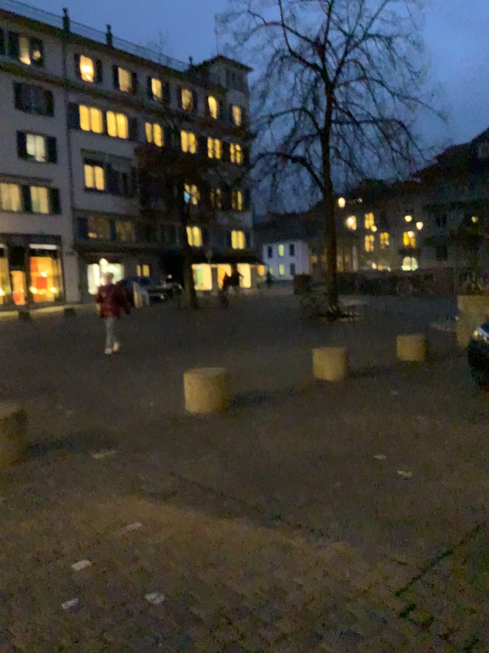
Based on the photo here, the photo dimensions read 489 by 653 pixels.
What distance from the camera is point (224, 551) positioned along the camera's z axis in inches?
110

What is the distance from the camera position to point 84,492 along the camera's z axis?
11.9 ft

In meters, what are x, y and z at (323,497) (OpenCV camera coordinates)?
(0.52, 1.15, 3.53)

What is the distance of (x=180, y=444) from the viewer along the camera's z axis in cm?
473

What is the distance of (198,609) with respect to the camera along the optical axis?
227 cm

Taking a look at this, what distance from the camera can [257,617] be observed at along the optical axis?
2221mm

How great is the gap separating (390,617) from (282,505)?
4.05ft

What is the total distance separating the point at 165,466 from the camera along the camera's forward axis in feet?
13.6

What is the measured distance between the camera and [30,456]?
438cm

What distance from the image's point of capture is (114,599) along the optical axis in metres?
2.36

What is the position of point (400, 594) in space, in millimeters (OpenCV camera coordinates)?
(683, 1199, 2387)

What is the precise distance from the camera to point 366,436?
16.0 feet

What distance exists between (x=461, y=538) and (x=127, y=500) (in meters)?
1.99

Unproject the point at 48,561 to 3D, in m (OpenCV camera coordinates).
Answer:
(-0.97, 1.20, 2.72)
